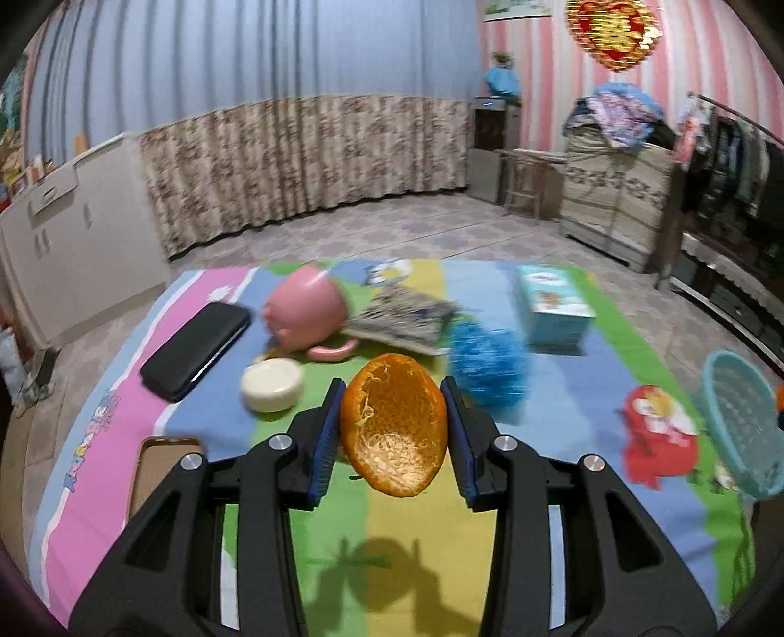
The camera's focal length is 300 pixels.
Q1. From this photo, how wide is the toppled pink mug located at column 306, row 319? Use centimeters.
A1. 8.1 centimeters

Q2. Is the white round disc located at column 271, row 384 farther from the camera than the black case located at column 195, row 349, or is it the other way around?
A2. the black case

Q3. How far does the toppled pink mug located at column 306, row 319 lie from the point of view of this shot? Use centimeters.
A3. 27.9 centimeters

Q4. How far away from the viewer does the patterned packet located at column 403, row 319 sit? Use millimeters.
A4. 308 millimeters

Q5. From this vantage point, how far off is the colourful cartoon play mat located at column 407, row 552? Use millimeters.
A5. 147 millimeters

